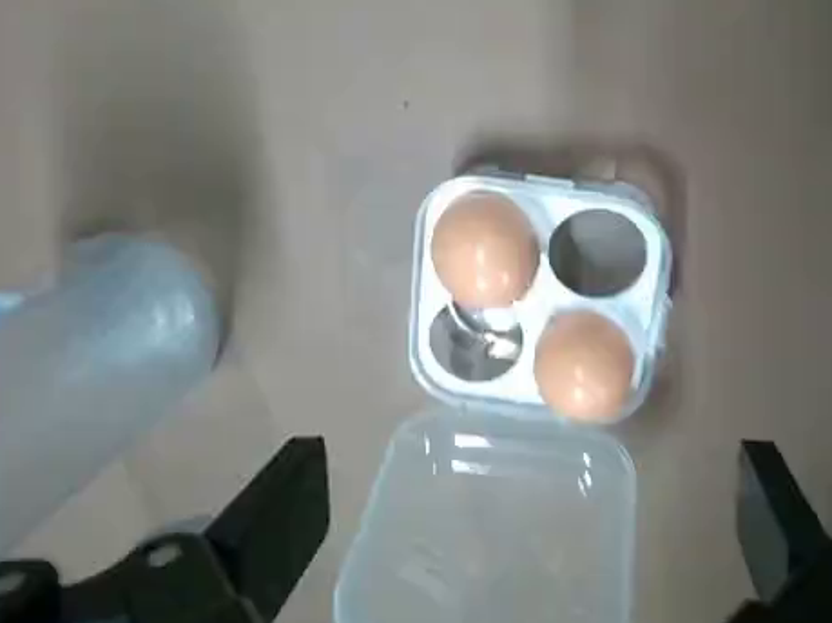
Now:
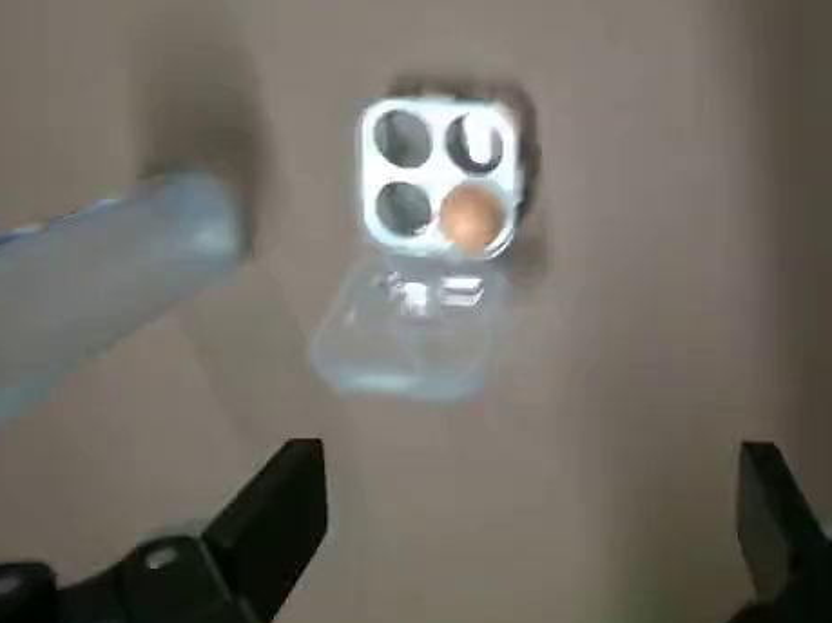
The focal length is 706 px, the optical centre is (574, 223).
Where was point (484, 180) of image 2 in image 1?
[608, 308]
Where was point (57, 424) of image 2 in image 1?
out of view
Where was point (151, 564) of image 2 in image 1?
on the gripper
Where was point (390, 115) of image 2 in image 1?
[468, 196]
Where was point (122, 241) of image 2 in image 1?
[16, 394]
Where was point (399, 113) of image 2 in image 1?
[483, 194]
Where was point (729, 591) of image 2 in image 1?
out of view
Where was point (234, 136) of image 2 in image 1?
[217, 198]
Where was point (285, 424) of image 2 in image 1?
hidden
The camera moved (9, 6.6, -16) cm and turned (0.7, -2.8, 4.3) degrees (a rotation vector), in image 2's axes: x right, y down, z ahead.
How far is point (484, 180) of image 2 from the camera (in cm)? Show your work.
In image 1: (608, 308)
Lens distortion: small
Corrected for the turn = (608, 308) rotated by (-0.7, 2.8, -4.3) degrees = (649, 313)
Shift in x = 649 − 484 = 165 px
Pixels from centre = 649 − 574 = 75 px
Depth = (focal length × move right − pixels from centre × move ahead) ÷ shift = (706 × 9 − 75 × (-16)) ÷ 165 = (6354 − (-1200)) ÷ 165 = 7554 ÷ 165 = 45.8 cm
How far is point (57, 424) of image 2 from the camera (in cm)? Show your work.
In image 1: out of view, so can't triangulate
Estimated depth ≈ 58.4 cm
